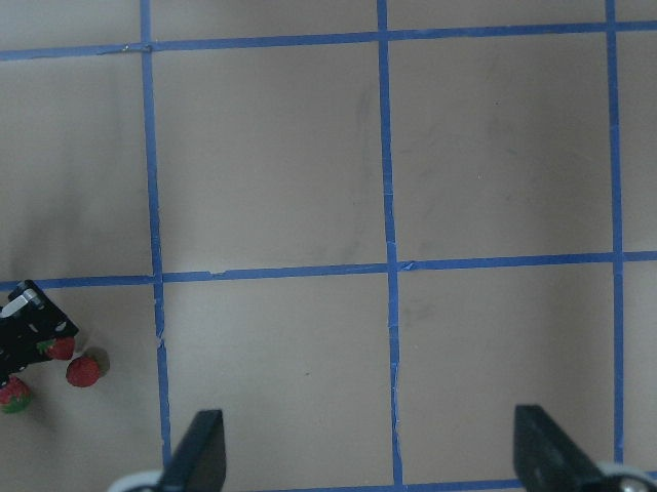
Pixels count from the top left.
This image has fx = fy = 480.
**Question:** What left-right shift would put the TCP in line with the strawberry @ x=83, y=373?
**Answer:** left by 26.2 centimetres

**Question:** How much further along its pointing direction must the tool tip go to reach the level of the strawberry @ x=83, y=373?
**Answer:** 30.5 centimetres

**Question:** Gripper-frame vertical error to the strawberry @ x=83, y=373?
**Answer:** down by 10.1 centimetres

